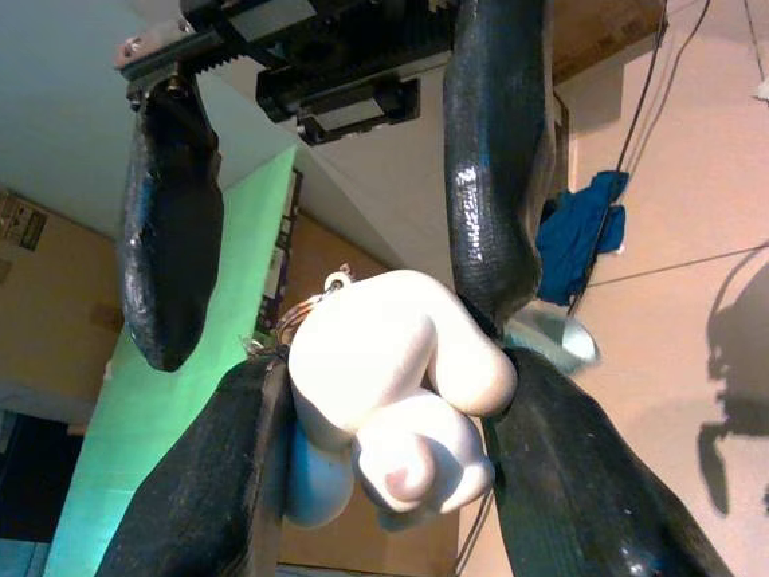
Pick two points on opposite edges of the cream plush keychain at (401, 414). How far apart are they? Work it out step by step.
True size ~ 4.1 cm
Edges: (401, 526), (403, 271)
Apparent size = sqrt((403 - 401)**2 + (526 - 271)**2) = 255 px
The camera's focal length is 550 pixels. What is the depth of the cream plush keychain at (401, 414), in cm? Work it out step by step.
Distance = focal length * true size / apparent size = 550 * 4.1 / 255 = 8.8 cm
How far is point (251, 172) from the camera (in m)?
0.821
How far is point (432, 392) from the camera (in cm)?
8.7
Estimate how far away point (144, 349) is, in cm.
13.5
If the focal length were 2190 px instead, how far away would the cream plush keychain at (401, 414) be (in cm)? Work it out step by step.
Distance = focal length * true size / apparent size = 2190 * 4.1 / 255 = 35.2 cm
